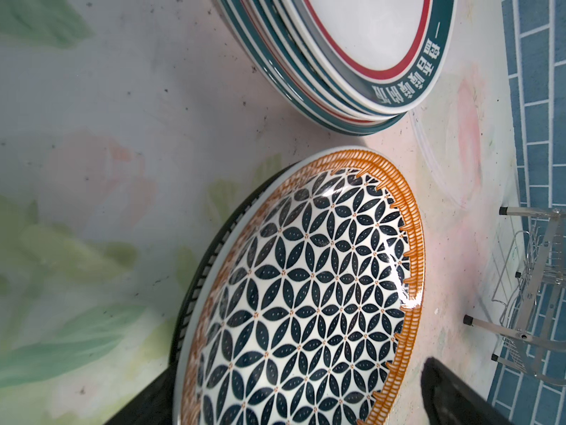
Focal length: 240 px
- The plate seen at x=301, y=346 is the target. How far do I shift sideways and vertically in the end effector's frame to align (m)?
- left: 0.002m / down: 0.055m
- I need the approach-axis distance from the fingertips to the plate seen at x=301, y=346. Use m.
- 0.050m
